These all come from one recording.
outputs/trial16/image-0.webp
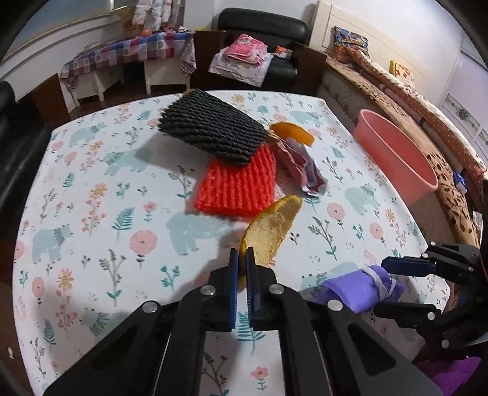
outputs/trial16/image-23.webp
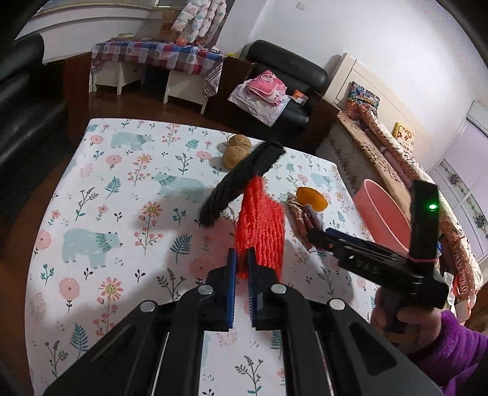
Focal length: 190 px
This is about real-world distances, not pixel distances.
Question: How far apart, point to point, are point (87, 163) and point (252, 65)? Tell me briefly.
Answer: Close to 128.5 cm.

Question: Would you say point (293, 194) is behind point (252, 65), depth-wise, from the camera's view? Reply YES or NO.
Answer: NO

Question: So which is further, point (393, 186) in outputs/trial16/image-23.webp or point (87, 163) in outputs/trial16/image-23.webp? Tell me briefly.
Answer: Point (393, 186) in outputs/trial16/image-23.webp is the farther one.

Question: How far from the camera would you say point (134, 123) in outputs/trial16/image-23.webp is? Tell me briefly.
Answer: 24.0 cm from the camera.

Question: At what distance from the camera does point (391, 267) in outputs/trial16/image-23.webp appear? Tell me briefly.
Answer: I'd say 11.0 cm.

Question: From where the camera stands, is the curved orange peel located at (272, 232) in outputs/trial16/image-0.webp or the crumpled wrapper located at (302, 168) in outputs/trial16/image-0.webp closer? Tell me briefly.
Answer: The curved orange peel is closer.

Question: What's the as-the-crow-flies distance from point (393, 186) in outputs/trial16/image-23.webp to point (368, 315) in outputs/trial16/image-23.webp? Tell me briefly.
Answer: They're about 68.9 cm apart.

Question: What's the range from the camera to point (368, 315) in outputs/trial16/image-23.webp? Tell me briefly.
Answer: The camera is 18.7 cm from point (368, 315) in outputs/trial16/image-23.webp.

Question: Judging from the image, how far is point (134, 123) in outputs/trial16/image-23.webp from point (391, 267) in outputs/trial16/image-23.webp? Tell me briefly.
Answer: Around 36.5 cm.

